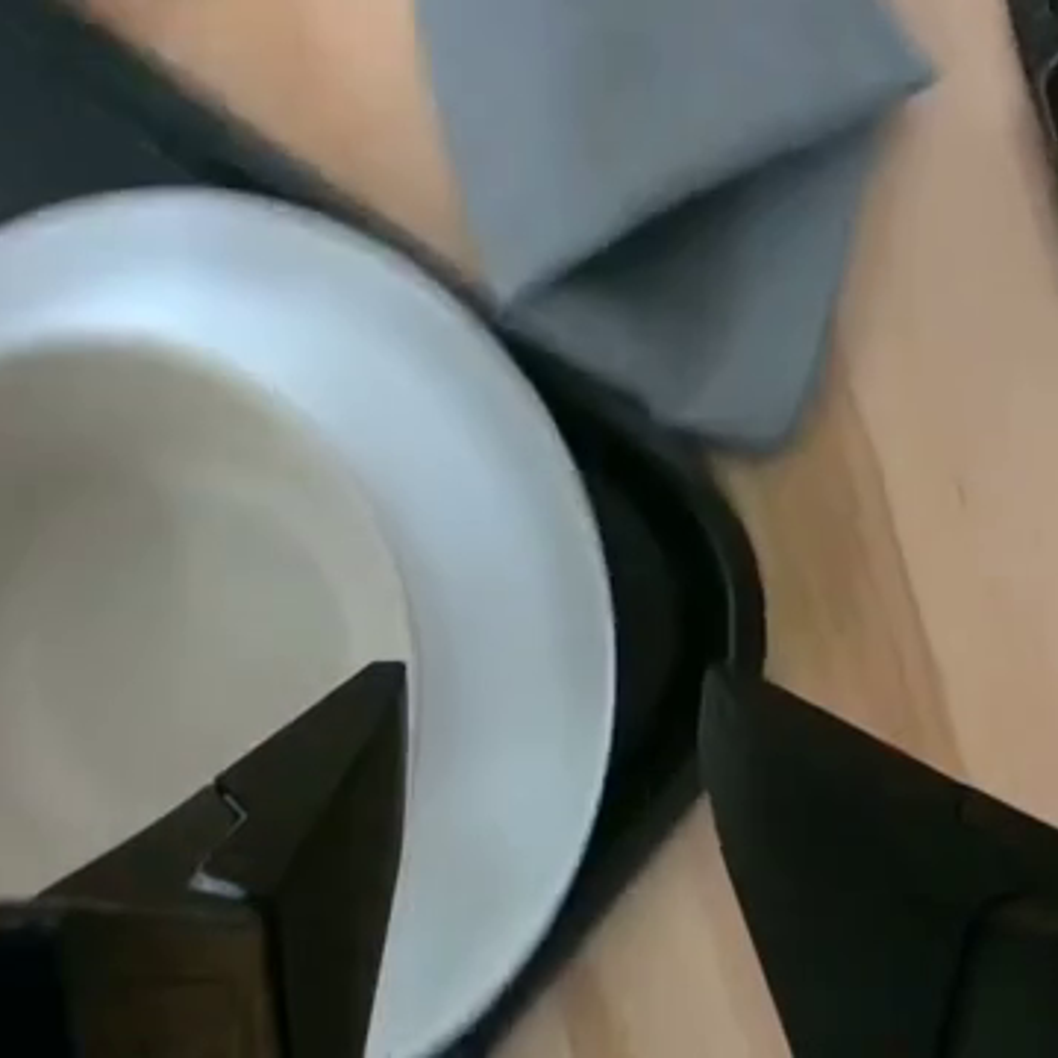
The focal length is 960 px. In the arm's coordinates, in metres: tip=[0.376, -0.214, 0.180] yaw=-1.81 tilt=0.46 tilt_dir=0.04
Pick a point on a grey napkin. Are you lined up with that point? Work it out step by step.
Grey napkin: at (659, 121)
Spot straight below the gripper: (586, 659)
Gap right in the picture ≈ 0.024 m
Gap up in the picture ≈ 0.156 m
Picture right, in the arm's axes = (cos(yaw), sin(yaw)) = (cos(-1.81), sin(-1.81)) = (-0.237, -0.972)
Picture up, in the arm's axes = (-sin(yaw), cos(yaw)) = (0.972, -0.237)
Move = gap right × picture right + gap up × picture up = 0.024 × (-0.237, -0.972) + 0.156 × (0.972, -0.237) = (0.146, -0.060) m
Goal = tip + move = (0.376, -0.214) + (0.146, -0.060) = (0.522, -0.274) m
Distance to move = √(0.146² + (-0.060)²) = 0.158 m
Lined up (within 0.02 m)? 0.158 ≥ 0.02, so no
